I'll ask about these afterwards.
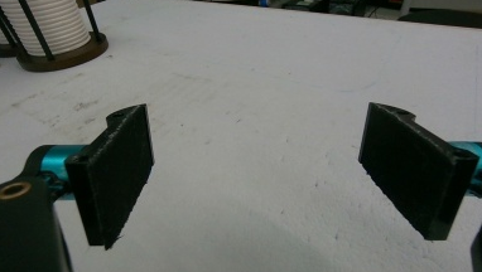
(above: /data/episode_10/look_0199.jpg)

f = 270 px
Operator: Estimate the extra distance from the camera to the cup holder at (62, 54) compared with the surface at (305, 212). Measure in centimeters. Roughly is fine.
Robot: 18 centimetres
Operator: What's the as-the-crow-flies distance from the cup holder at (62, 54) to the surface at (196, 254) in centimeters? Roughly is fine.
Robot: 31 centimetres
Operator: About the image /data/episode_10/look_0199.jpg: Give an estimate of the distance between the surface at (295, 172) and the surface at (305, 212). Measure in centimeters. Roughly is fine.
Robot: 3 centimetres
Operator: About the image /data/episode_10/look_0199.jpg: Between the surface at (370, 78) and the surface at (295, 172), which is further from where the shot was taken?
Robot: The surface at (370, 78)
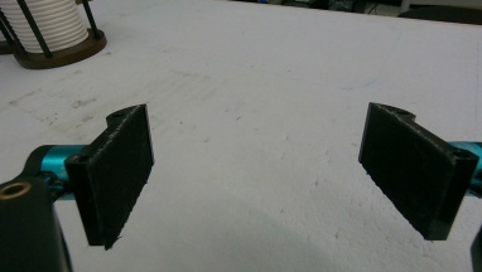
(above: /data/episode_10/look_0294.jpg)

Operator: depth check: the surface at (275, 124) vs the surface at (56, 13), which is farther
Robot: The surface at (56, 13)
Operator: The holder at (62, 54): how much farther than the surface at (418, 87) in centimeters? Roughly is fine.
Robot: 9 centimetres
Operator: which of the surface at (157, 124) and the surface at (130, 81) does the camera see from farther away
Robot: The surface at (130, 81)
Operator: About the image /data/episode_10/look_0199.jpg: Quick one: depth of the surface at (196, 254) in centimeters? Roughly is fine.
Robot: 13 centimetres
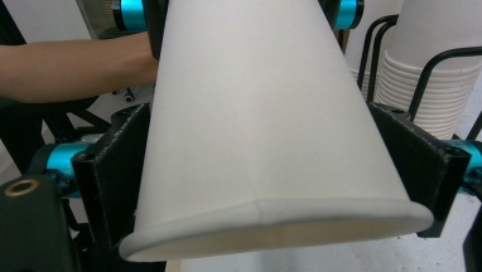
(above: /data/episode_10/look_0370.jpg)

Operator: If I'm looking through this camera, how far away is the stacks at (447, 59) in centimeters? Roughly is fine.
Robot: 22 centimetres
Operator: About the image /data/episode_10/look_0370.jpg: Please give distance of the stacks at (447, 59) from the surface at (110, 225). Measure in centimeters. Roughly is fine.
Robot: 26 centimetres
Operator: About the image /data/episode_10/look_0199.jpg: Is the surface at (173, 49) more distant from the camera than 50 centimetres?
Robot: Nope
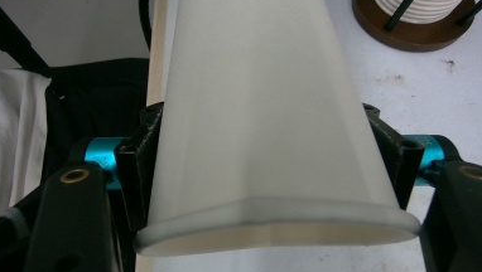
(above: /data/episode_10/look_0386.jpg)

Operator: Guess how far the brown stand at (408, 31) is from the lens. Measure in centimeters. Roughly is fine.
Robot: 24 centimetres
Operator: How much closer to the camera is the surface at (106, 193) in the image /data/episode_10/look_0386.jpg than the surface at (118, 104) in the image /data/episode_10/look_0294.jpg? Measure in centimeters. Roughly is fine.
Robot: 17 centimetres
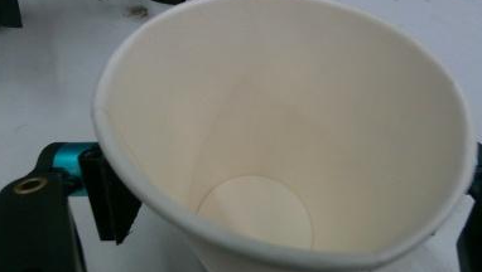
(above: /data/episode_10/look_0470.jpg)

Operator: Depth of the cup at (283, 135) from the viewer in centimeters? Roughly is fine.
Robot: 10 centimetres
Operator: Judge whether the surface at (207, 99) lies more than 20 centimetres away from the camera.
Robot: Nope
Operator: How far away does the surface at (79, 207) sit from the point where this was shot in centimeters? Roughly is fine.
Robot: 13 centimetres
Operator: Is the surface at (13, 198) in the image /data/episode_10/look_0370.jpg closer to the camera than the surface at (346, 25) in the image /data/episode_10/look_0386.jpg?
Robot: Yep
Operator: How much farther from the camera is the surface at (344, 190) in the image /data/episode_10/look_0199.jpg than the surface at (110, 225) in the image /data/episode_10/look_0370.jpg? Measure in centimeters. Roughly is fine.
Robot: 8 centimetres
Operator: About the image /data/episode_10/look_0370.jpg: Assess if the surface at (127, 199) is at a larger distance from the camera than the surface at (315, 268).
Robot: Nope
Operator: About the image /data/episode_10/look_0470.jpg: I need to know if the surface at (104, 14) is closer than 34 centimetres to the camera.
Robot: Yep
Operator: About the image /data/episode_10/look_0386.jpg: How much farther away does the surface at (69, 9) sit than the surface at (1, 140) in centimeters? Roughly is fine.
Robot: 73 centimetres
